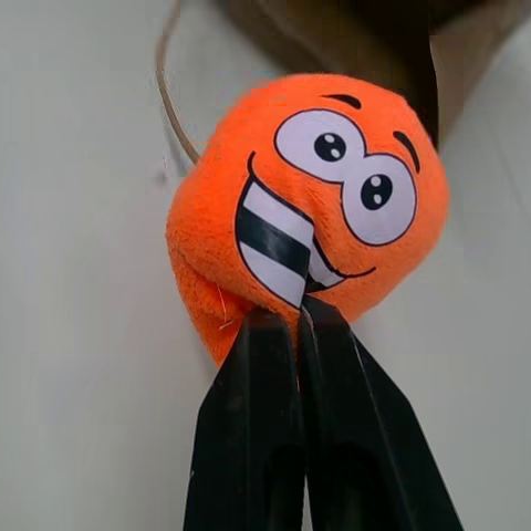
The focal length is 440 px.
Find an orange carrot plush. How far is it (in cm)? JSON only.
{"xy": [313, 194], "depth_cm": 9.8}
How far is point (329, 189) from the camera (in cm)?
9.9
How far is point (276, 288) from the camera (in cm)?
9.4
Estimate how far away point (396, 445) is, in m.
0.061
